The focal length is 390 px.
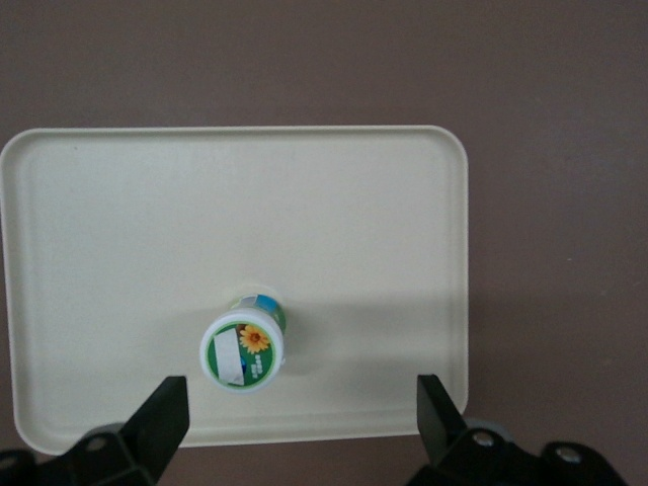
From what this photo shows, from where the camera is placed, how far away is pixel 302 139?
0.332 metres

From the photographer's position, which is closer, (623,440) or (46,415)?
(46,415)

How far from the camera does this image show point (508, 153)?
34.6 cm

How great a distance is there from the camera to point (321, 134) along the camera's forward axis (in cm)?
33.2

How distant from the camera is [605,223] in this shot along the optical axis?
0.356 meters

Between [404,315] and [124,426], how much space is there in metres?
0.269

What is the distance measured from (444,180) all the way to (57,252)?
335 mm

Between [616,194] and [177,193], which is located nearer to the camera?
[177,193]

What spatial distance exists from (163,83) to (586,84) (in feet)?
1.216

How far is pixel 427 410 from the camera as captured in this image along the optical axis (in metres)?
0.120

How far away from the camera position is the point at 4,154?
307mm

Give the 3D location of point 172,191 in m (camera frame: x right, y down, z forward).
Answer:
(-0.131, -0.044, 0.327)

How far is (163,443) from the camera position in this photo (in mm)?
118

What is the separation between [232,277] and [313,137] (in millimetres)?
139

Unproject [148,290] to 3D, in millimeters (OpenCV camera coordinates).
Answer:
(-153, 39, 329)

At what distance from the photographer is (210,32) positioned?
12.73 inches

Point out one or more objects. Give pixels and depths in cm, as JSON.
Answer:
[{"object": "green gum", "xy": [244, 351], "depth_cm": 25.7}, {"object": "tray", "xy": [122, 203], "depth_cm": 32.4}]
